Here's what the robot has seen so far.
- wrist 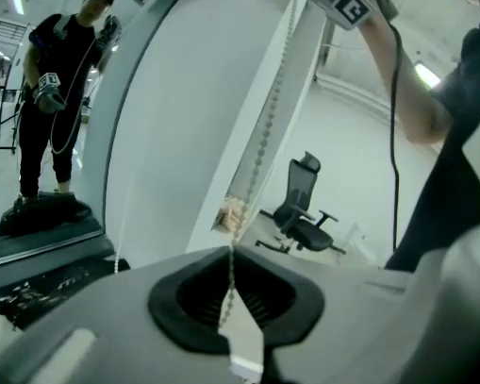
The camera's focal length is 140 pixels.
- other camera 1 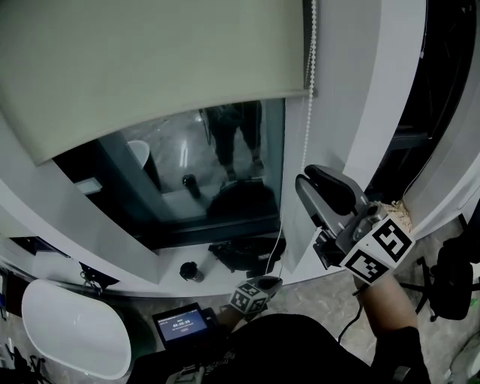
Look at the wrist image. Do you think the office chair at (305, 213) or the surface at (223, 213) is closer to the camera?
the surface at (223, 213)

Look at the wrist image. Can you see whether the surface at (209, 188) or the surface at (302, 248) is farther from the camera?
the surface at (302, 248)

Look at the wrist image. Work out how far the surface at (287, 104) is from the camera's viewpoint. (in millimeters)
845 mm

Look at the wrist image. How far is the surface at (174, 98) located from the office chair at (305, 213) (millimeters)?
1177 mm

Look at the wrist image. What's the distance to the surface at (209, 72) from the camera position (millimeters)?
183 mm

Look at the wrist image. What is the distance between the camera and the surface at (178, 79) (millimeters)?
200 mm

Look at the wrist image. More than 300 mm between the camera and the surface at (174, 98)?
no

